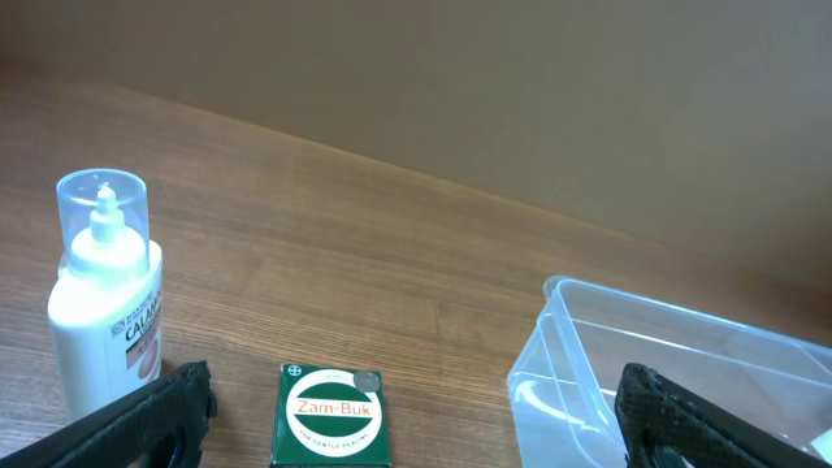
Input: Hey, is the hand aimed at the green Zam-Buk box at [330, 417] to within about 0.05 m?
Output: No.
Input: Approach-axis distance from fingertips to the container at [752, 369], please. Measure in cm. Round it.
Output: 19
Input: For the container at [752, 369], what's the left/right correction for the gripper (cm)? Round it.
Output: right 28
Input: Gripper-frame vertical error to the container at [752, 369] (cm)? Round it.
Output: down 18
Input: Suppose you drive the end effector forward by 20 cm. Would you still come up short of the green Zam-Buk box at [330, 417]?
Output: No.
